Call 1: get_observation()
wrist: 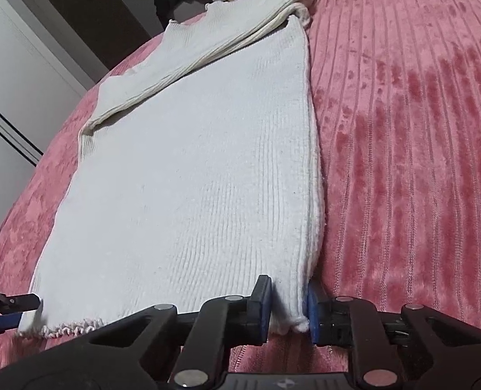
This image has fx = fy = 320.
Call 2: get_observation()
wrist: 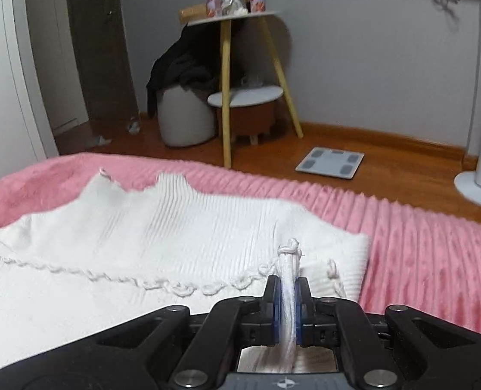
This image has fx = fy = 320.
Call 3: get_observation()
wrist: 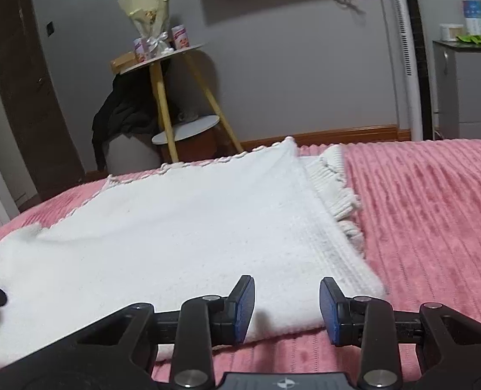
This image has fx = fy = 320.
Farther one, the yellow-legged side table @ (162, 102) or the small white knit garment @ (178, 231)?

The yellow-legged side table.

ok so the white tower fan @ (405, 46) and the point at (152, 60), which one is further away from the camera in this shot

The point at (152, 60).

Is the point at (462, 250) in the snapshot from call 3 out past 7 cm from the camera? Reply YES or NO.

YES.

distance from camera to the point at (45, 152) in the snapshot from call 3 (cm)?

251.6 cm.

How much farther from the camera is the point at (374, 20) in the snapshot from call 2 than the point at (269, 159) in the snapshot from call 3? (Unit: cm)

89.0 cm.

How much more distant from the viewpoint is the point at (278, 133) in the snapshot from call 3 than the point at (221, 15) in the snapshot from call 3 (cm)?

24.1 cm.

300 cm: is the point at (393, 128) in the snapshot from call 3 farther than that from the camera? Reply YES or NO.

NO.

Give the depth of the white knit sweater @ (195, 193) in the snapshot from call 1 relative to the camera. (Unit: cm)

25.0 cm.

